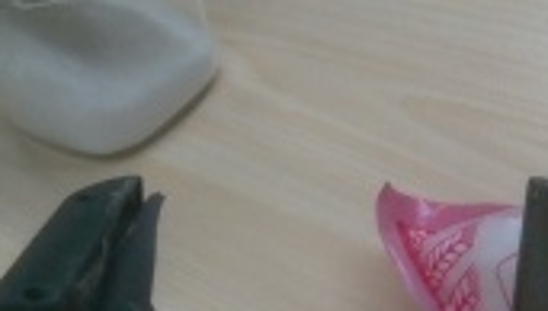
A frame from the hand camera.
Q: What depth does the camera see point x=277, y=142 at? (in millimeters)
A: Maybe 248 mm.
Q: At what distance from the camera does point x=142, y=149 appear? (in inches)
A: It's about 10.1 in away.
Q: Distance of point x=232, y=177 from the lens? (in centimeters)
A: I'd say 23.7 cm.
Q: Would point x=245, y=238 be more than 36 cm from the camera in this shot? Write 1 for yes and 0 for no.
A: 0
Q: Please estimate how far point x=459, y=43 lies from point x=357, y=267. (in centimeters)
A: Looks like 11.5 cm.
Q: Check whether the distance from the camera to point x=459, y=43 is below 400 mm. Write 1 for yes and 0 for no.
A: 1
